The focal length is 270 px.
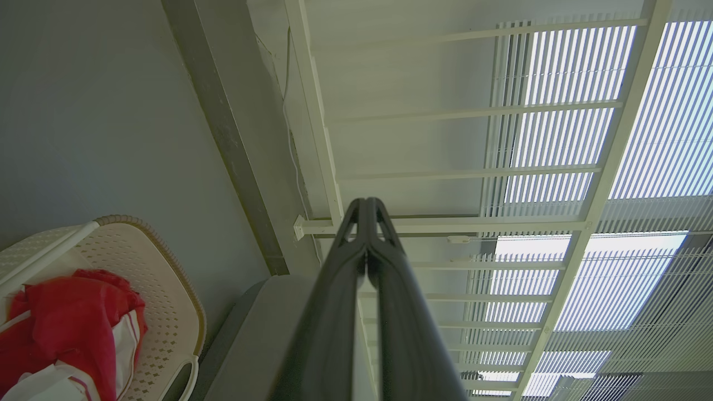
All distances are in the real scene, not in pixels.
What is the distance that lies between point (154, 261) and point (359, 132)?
0.789 metres

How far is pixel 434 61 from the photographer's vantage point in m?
0.885

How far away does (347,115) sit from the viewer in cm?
101.5

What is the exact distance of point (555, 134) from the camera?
2.705ft

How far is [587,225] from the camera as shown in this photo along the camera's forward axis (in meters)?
0.853

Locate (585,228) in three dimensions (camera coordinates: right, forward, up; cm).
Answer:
(75.1, 85.8, -12.1)

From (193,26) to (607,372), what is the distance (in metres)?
2.391

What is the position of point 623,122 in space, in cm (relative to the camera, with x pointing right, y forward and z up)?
(70.2, 67.8, 18.2)

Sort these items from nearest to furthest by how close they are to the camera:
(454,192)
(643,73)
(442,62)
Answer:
1. (643,73)
2. (442,62)
3. (454,192)

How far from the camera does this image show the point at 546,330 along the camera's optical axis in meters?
1.141

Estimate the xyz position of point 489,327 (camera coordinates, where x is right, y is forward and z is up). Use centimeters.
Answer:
(60.9, 121.2, -61.6)

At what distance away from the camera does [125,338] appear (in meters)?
0.380

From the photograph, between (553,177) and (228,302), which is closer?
(228,302)

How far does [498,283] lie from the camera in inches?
44.20

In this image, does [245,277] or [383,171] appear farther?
[383,171]

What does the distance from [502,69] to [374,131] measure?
459mm

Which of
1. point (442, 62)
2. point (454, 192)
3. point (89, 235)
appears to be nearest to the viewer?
point (89, 235)

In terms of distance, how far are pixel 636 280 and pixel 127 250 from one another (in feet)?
5.707

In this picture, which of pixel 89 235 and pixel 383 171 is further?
pixel 383 171

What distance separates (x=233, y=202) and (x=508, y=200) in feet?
3.016

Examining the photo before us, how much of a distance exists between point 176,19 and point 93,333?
0.599 m

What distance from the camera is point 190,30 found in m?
0.569

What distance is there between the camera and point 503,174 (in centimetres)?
82.2
